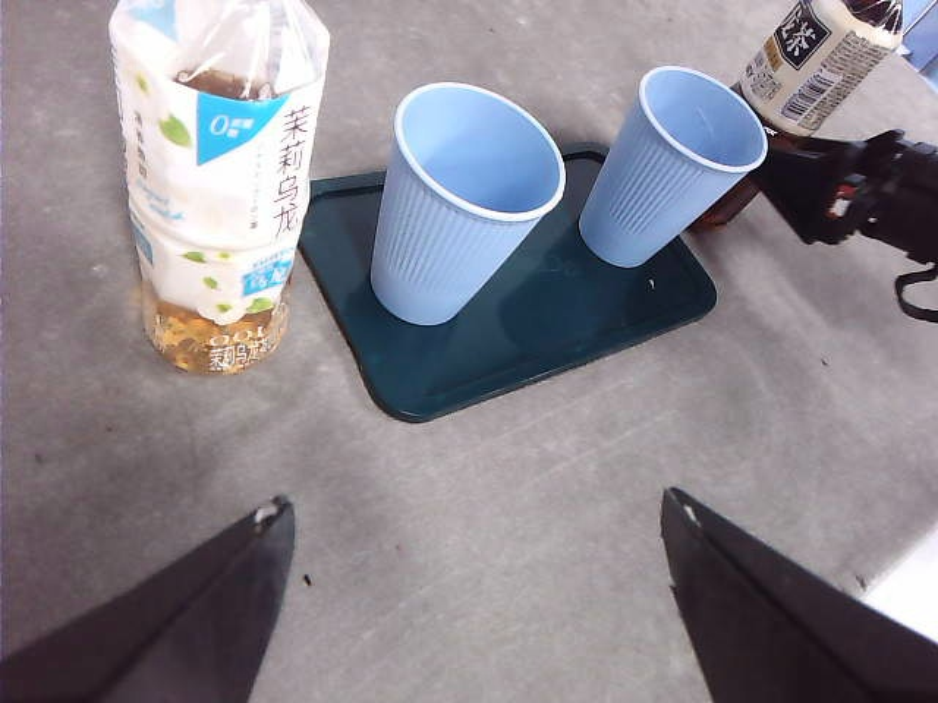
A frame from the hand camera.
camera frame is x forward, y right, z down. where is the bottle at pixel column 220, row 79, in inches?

(7.5, -2.9, -3.1)

